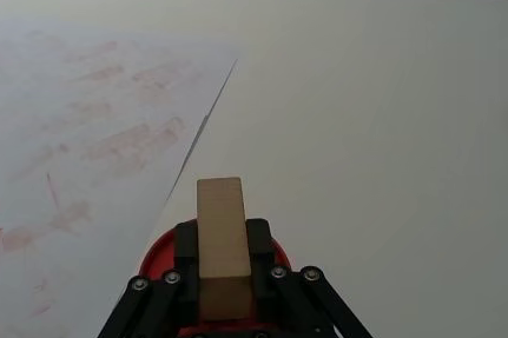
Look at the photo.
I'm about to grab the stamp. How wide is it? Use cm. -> approx. 1.8 cm
